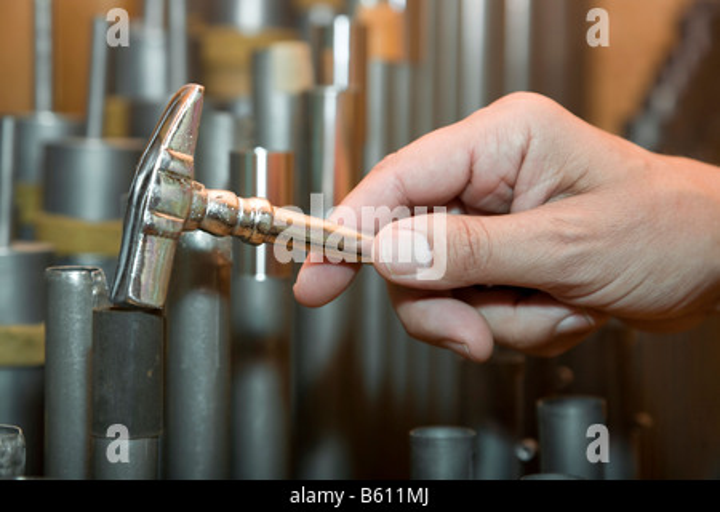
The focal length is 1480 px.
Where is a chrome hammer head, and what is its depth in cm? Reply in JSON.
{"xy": [159, 204], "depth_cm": 42.5}
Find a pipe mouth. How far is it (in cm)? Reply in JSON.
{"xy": [572, 405], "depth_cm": 52.2}
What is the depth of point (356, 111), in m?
0.58
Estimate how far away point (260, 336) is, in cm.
52.8
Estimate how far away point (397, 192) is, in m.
0.51
